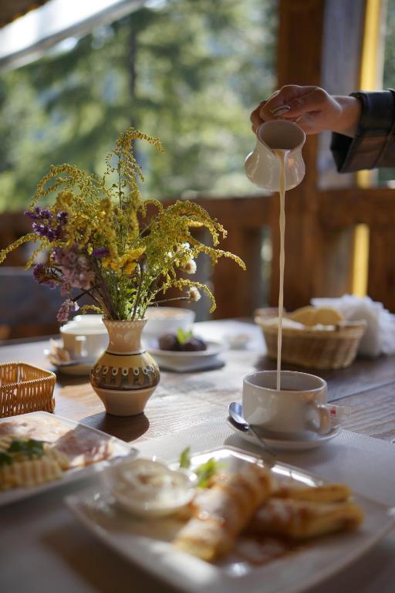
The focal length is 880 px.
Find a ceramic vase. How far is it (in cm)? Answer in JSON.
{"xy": [125, 370], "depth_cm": 129.4}
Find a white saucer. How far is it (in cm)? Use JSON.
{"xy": [288, 443], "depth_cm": 113.5}
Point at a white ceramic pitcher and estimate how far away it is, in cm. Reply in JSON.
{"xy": [268, 159], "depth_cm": 130.7}
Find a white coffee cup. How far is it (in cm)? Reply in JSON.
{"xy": [286, 402], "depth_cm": 114.3}
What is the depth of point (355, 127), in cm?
169.6
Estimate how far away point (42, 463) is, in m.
1.016
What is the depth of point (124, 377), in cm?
129.1
